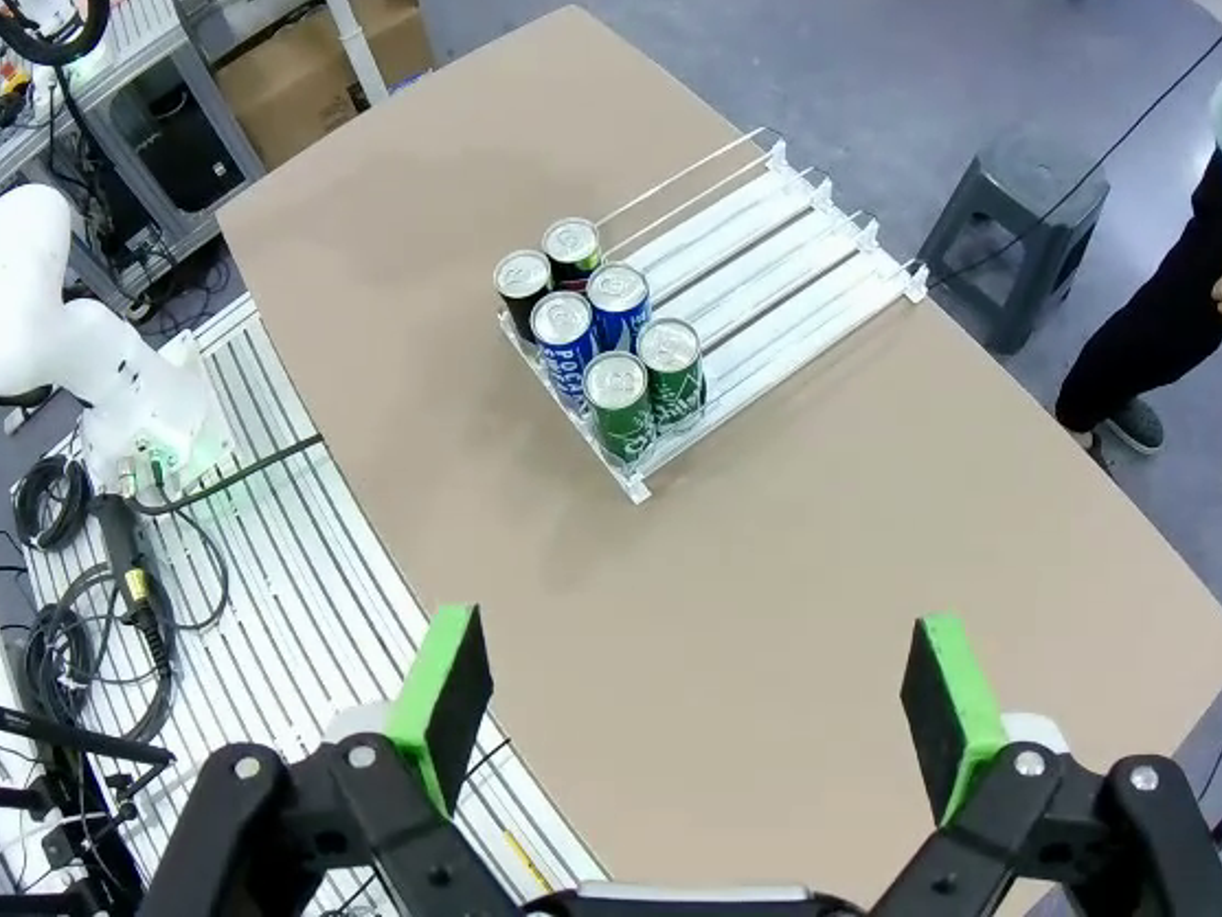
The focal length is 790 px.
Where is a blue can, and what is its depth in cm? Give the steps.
Pixel: (560, 319)
Edge pixels: (539, 354), (596, 347)
Span in pixels = √((596 - 539)² + (354 - 347)²) = 57 px
Real span ≈ 4.8 cm
Distance = focal length · real span / span in pixels = 790 · 4.8 / 57 = 66.5 cm
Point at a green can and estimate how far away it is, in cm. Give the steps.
Pixel: (619, 385)
Edge pixels: (592, 412), (651, 403)
Span in pixels = √((651 - 592)² + (412 - 403)²) = 60 px
Real span ≈ 4.7 cm
Distance = focal length · real span / span in pixels = 790 · 4.7 / 60 = 61.9 cm
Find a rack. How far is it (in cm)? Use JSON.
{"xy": [775, 275], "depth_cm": 81.9}
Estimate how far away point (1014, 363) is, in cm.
175.4
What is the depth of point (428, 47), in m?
1.983
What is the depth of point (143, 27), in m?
1.370
